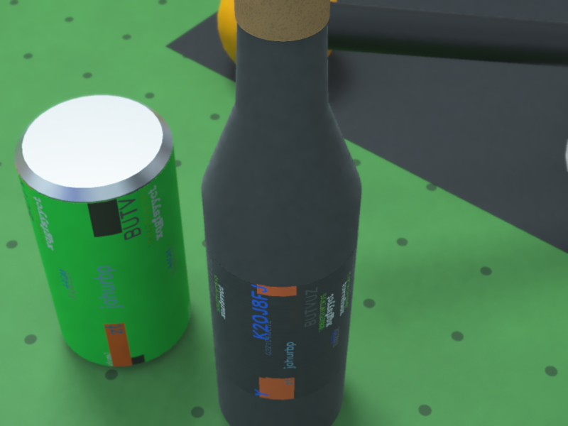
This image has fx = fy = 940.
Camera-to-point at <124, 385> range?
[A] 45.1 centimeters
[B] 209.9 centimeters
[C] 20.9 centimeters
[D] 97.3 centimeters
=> A
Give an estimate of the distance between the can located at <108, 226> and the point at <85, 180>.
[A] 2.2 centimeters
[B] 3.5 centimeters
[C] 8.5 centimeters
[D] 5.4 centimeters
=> A
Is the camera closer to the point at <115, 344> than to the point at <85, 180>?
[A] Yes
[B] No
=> B
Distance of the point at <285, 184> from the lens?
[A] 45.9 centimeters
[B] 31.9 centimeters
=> B
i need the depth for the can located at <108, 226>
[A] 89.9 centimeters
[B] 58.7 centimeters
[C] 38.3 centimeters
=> C
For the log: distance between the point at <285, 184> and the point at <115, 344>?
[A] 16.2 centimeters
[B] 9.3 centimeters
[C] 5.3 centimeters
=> A
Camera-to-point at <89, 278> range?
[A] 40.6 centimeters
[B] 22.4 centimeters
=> A
